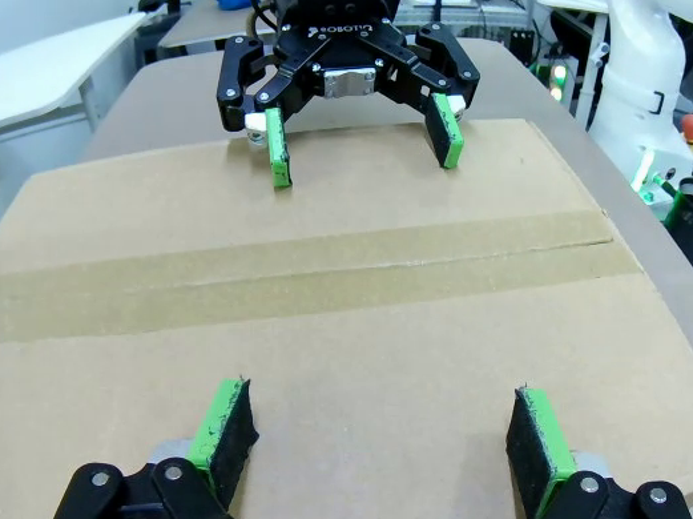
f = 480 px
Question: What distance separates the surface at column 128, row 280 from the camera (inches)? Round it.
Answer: That's 8 in.

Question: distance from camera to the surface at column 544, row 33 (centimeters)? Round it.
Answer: 187 cm.

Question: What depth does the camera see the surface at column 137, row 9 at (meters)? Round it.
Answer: Approximately 2.39 m.

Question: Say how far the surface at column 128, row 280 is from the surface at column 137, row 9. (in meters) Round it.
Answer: Close to 2.87 m.

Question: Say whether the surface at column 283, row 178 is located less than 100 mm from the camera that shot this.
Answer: No

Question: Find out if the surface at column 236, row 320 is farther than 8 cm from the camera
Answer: Yes

